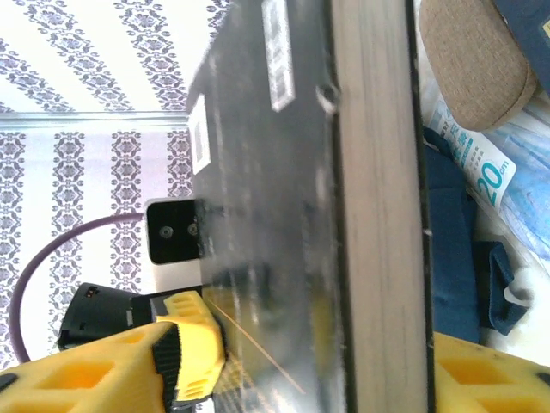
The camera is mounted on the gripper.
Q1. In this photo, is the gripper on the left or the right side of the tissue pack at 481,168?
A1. Left

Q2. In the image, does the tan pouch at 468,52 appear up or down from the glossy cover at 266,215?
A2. Up

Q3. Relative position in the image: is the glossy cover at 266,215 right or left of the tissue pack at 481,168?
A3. Left

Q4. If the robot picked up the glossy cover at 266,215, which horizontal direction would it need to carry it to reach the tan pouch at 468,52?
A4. Right

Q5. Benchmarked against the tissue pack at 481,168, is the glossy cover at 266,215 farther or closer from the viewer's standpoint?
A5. Closer

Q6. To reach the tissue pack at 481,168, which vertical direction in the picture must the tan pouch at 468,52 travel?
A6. Down

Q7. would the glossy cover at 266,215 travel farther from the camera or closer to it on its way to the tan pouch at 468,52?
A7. Farther

